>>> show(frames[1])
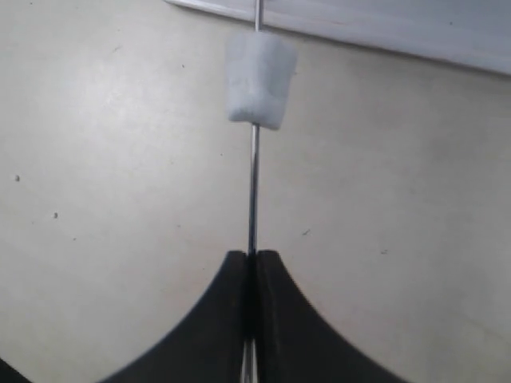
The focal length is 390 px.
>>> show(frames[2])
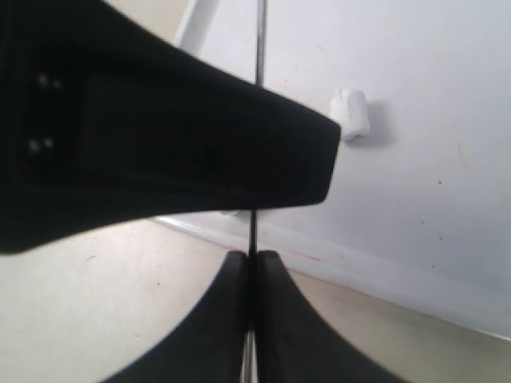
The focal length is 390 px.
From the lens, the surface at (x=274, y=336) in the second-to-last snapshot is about 7 centimeters away.
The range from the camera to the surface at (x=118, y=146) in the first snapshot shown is 26 centimeters.
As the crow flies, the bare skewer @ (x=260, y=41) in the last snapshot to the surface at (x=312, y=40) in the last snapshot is 3 centimeters.
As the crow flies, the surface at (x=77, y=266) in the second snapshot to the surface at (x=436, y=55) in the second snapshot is 25 centimeters.
